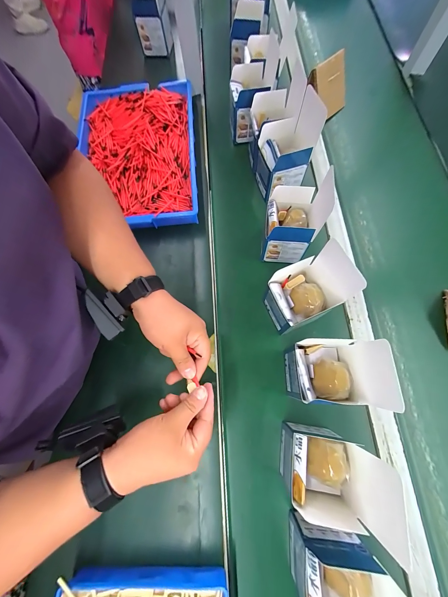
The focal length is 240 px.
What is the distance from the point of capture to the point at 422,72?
0.629 metres

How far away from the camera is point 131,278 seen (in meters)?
0.293

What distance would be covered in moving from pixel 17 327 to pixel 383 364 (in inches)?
15.00

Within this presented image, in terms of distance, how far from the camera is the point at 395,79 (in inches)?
27.03

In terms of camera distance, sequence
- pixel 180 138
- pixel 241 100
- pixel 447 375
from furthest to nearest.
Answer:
pixel 447 375 → pixel 180 138 → pixel 241 100

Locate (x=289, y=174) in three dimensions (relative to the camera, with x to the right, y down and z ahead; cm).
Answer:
(13.6, -25.9, 49.4)

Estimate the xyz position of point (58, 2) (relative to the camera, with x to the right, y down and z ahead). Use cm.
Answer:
(-53.8, -96.1, 74.8)

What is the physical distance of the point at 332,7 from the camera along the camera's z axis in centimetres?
80.1

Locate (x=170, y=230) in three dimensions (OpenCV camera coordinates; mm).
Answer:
(-125, -160, 549)

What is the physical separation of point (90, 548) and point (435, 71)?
1.269 meters

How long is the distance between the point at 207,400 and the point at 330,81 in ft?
2.505

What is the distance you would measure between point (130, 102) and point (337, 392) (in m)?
0.811

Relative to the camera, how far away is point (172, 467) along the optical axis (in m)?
0.266

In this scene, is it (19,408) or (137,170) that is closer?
(19,408)

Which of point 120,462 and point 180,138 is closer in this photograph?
point 120,462

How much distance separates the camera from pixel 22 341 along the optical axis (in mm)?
217

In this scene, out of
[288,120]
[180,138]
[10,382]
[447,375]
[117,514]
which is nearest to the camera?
[10,382]

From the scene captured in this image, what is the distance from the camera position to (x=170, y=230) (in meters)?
0.549

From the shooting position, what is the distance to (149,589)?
1.090 feet

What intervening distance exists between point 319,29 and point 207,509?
1535 millimetres

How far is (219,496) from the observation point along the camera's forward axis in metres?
0.381

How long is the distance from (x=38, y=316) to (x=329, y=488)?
422 millimetres

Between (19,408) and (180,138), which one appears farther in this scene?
(180,138)
